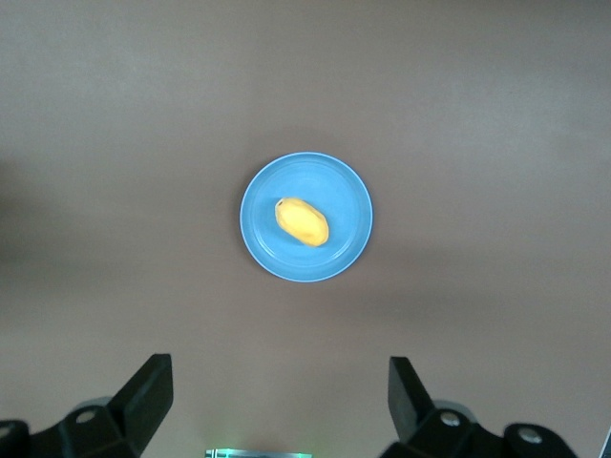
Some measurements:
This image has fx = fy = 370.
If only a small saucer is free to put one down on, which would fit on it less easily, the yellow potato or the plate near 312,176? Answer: the plate
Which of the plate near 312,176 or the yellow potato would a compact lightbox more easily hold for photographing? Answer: the yellow potato
